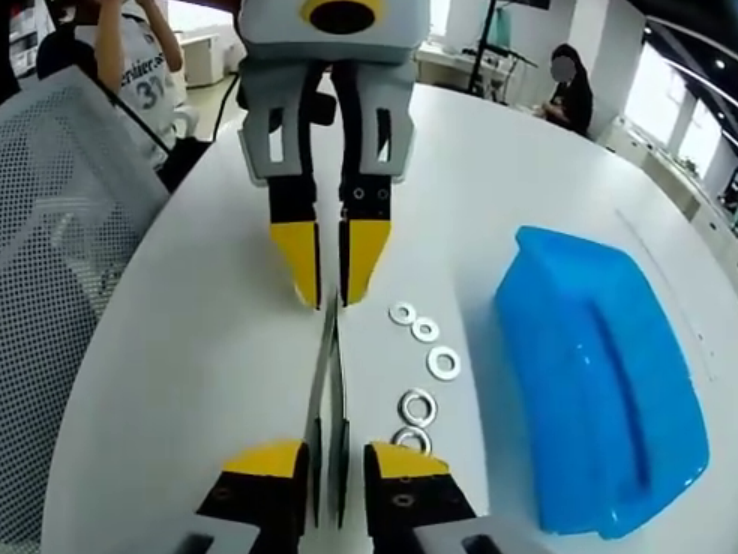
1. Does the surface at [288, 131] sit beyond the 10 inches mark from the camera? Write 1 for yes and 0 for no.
0
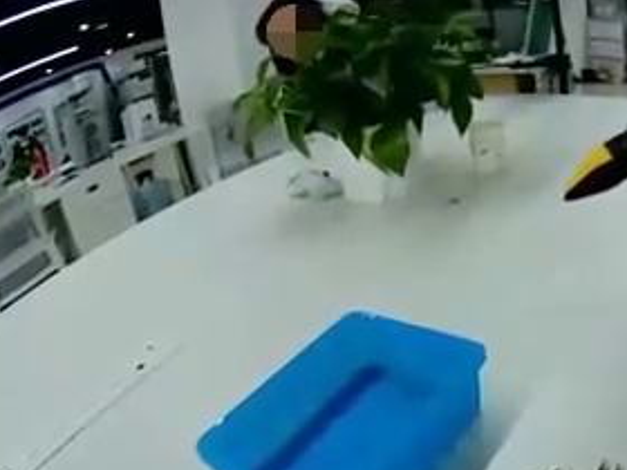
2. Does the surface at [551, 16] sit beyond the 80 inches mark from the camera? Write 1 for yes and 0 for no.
0
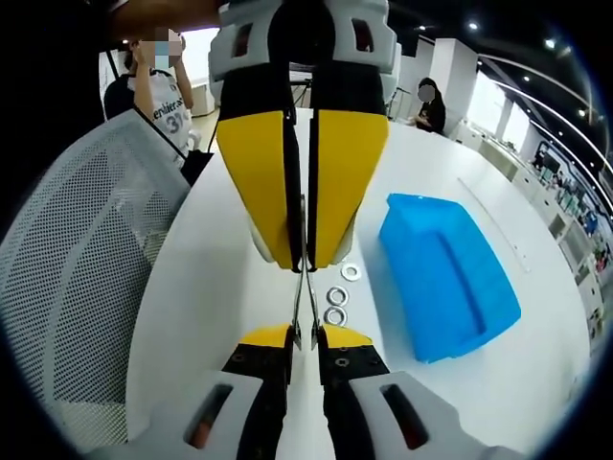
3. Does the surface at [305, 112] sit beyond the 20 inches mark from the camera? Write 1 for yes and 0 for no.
1
